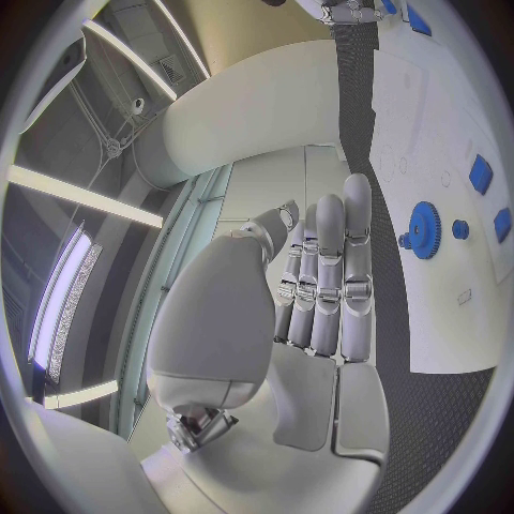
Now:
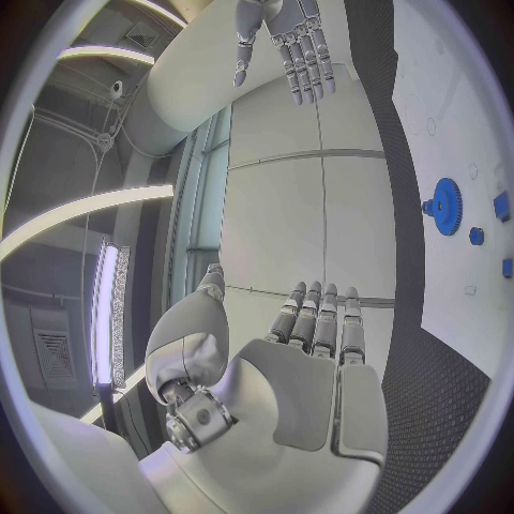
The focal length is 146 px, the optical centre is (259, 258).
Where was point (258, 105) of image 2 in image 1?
[256, 170]
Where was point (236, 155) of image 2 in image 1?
[227, 210]
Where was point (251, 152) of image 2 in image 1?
[241, 211]
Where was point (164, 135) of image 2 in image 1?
[167, 169]
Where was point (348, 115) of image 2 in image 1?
[334, 190]
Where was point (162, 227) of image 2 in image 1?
[143, 255]
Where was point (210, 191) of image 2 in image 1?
[197, 238]
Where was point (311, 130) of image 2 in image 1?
[298, 200]
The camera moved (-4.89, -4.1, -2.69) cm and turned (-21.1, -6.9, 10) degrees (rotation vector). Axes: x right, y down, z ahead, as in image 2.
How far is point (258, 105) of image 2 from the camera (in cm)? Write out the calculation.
Same point in image 1: (256, 170)
Lens distortion: too large to triangulate
Depth by eye ≈ 117.2 cm
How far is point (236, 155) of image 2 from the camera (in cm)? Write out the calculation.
Same point in image 1: (227, 210)
Lens distortion: too large to triangulate
Depth by eye ≈ 126.8 cm
